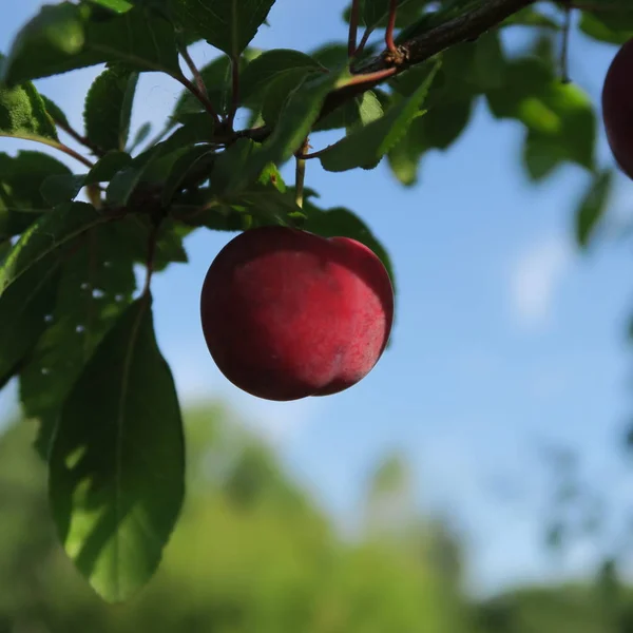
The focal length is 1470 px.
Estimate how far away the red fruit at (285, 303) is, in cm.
30.6
